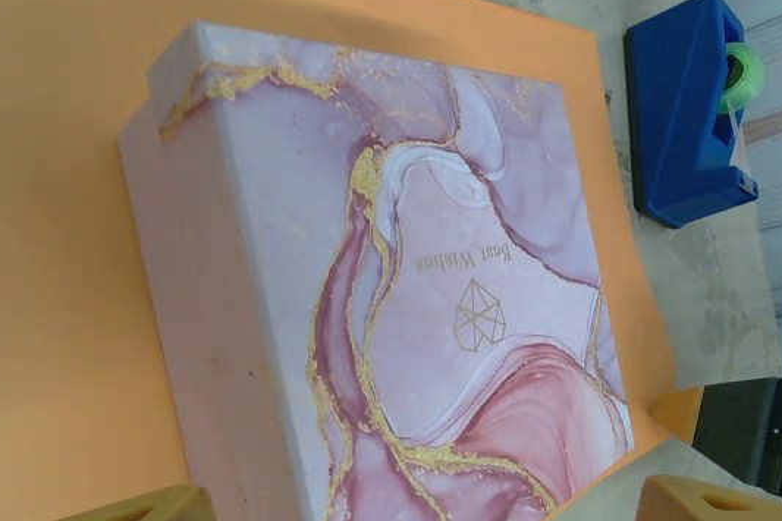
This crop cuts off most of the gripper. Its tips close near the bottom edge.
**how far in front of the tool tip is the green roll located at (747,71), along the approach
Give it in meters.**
0.36 m

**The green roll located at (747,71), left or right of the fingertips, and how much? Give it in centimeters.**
23 cm to the right

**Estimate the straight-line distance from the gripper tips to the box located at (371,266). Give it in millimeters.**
70 mm

